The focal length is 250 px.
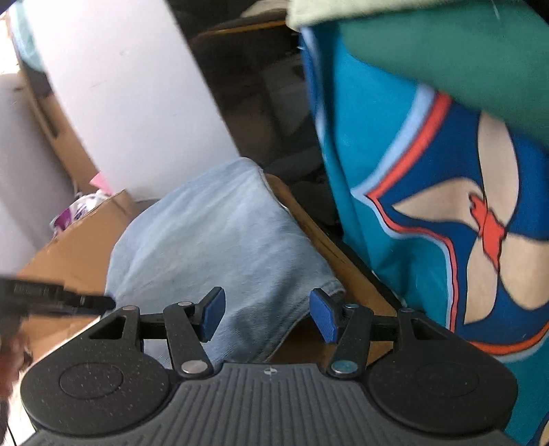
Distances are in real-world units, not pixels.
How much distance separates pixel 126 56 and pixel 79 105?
122 millimetres

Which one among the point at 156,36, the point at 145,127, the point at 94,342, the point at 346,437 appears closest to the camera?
the point at 346,437

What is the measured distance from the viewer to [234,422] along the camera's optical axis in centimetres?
3.8

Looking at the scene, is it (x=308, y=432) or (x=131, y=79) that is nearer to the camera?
(x=308, y=432)

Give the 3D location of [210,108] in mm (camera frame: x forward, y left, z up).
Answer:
(354, 93, 189)

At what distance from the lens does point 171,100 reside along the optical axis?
334 millimetres

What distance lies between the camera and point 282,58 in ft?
1.600

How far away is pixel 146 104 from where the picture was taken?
334mm

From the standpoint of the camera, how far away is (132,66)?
0.965 feet

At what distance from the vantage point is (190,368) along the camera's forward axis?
0.054 meters

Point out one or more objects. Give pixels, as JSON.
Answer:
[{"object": "teal shirt", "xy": [412, 212]}, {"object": "wooden table", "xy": [347, 270]}]

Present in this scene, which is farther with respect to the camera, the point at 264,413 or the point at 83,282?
the point at 83,282

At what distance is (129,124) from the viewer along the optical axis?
0.350m

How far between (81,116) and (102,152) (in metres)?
0.082

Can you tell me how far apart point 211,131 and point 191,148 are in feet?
0.142

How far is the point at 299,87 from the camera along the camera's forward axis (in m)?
0.514

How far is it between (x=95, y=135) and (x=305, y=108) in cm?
45.1

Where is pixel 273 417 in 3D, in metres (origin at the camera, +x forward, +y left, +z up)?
(0.040, -0.001, -0.037)
